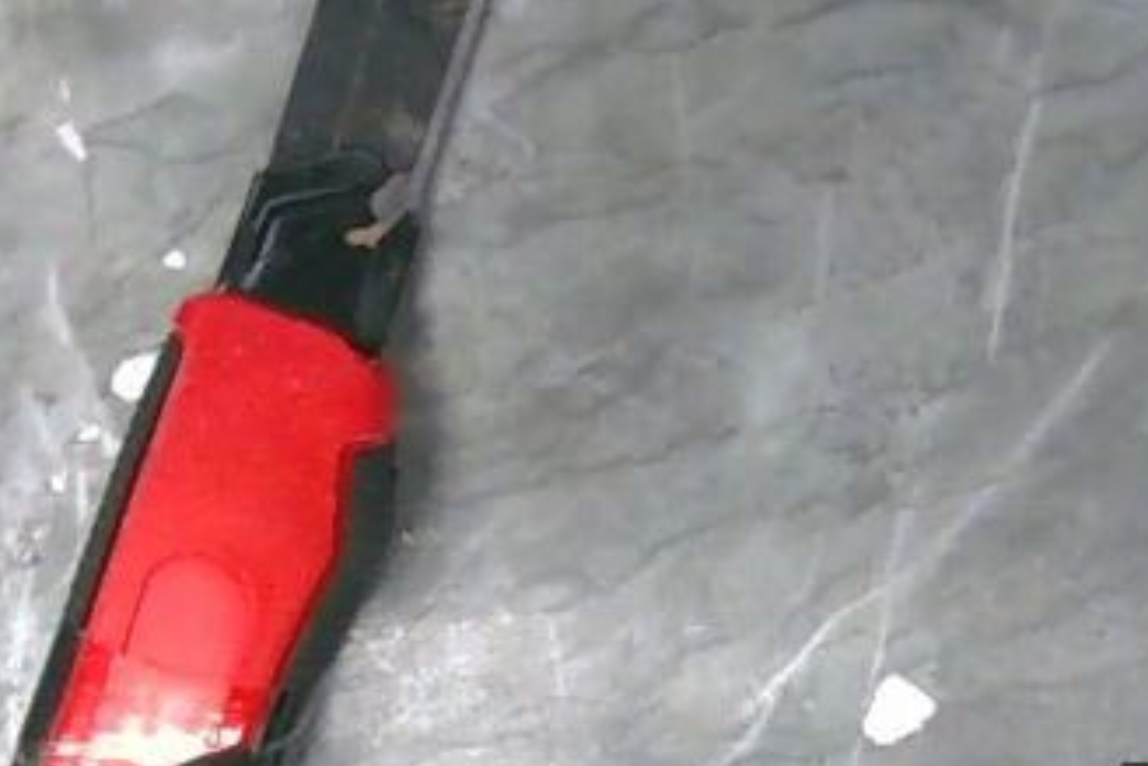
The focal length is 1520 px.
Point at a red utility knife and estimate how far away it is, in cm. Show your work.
Location: (239, 540)
Edges: (158, 367), (389, 448)
Size in pixels = sqrt((389 - 158)^2 + (448 - 367)^2) = 245 px
Physical size ≈ 2.8 cm
Depth = focal length * physical size / size in pixels = 1520 * 2.8 / 245 = 17.4 cm
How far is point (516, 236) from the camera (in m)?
0.185
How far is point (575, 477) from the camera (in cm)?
19.6
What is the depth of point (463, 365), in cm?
19.0
